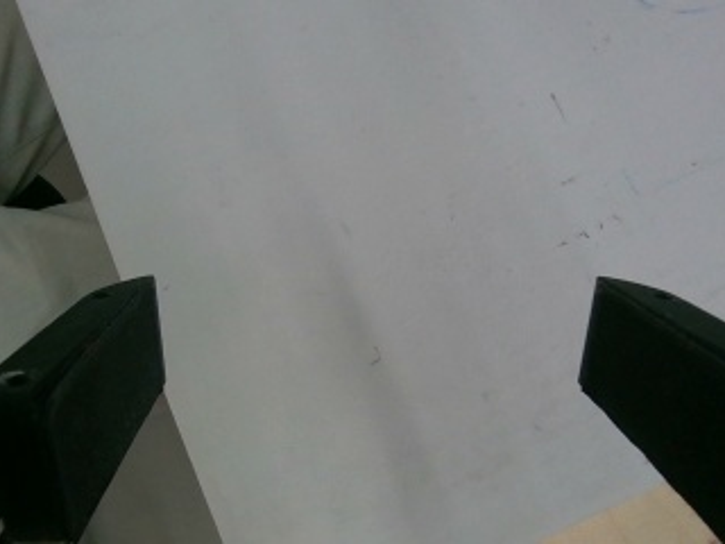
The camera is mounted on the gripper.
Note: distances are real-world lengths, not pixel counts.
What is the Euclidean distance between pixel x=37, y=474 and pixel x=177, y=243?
About 193 millimeters
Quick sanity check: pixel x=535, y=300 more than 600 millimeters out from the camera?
No
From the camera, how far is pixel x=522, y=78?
About 258 millimeters
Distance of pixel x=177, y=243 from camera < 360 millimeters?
Yes
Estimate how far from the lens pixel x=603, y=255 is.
About 247 millimeters
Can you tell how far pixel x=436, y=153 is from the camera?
About 251 millimeters
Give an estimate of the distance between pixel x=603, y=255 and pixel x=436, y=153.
About 95 millimeters
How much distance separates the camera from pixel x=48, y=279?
About 357 millimeters
